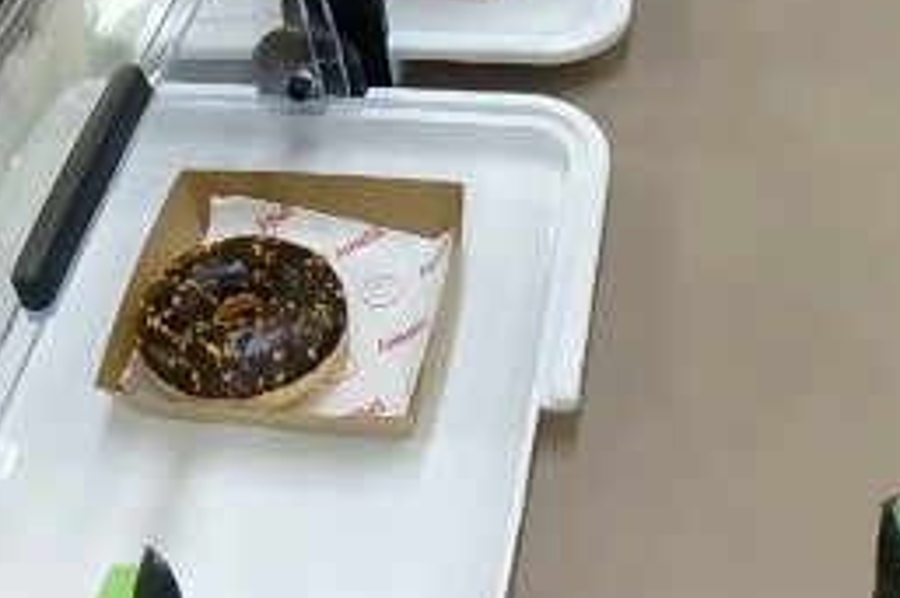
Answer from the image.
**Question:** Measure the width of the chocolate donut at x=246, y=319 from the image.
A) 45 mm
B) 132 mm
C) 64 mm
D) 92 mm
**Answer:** D

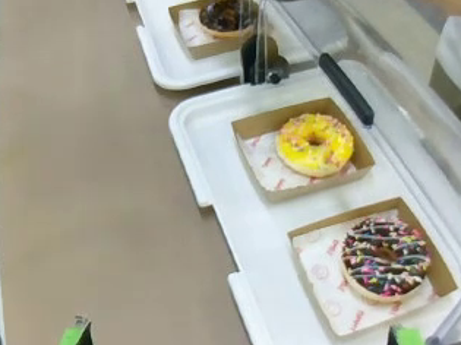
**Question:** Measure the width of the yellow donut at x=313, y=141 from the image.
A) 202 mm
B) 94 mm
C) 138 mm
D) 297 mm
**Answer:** B

